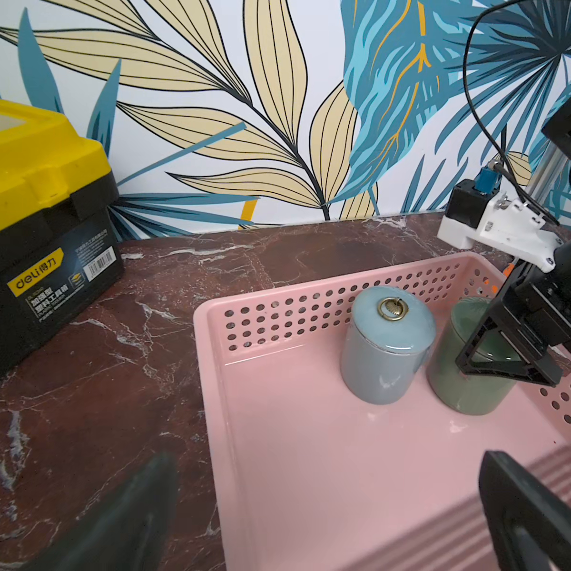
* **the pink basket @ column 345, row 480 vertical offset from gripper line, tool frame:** 6.9 inches down
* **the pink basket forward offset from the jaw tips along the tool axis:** 4.4 inches
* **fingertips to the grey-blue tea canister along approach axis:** 6.9 inches
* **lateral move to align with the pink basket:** 0.6 inches to the right
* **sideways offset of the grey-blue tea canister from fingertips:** 2.3 inches to the right
